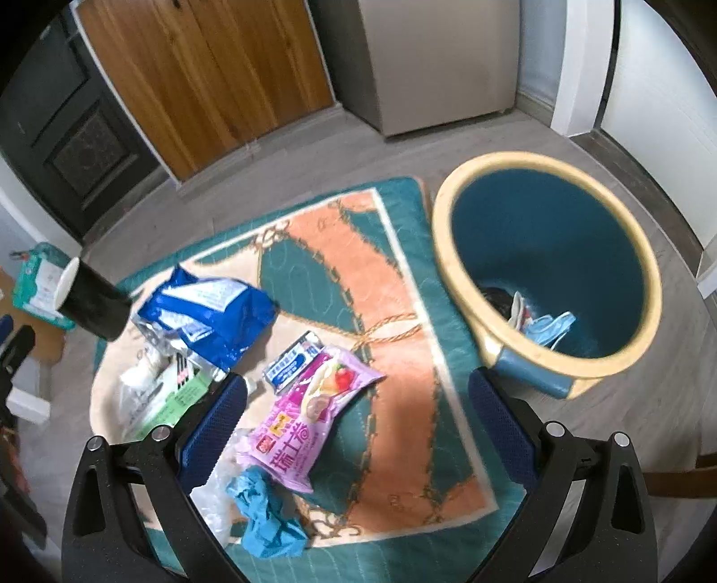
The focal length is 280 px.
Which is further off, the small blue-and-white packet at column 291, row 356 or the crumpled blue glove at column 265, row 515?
The small blue-and-white packet
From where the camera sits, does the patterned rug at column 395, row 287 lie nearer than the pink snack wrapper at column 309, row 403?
No
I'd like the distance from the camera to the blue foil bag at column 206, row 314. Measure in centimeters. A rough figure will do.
22 cm
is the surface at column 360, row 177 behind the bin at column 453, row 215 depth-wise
Yes
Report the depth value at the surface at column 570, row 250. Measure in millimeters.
296 mm
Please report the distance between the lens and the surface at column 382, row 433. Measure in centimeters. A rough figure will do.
18 cm
